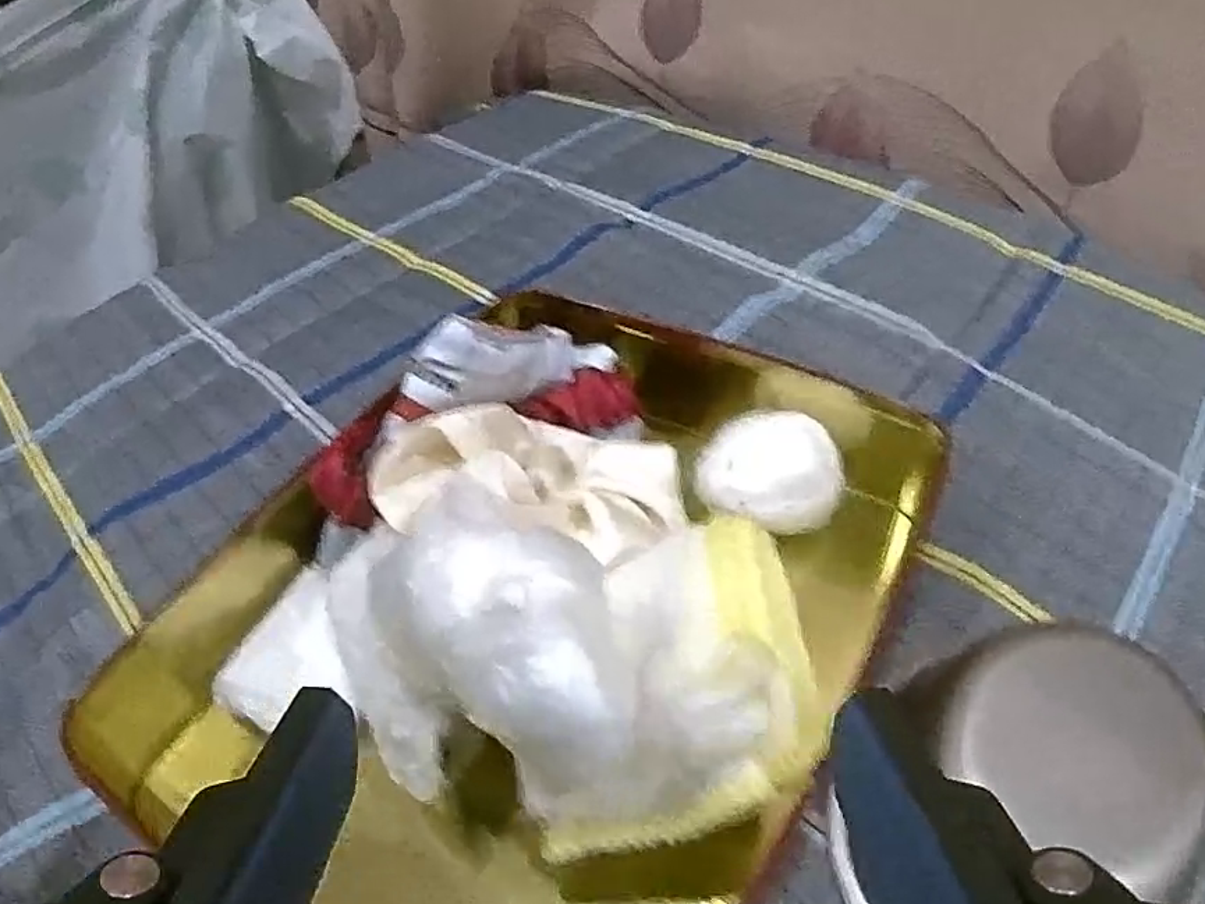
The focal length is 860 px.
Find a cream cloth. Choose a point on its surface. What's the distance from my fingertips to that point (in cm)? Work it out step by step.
Where the fingertips would meet: pixel (599, 712), depth ≈ 12.9 cm
Cream cloth: pixel (601, 491), depth ≈ 24.0 cm
Forward = object depth − fingertip depth = 24.0 − 12.9 = 11.1 cm
Right of the fingertips ≈ 0.1 cm
Down from the fingertips ≈ -3.2 cm
Straight-line distance = √(forward² + right² + down²) = √(11.1² + 0.1² + (-3.2)²) = 11.6 cm
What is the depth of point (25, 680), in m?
0.25
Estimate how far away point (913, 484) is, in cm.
27.8
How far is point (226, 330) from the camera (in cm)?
40.7
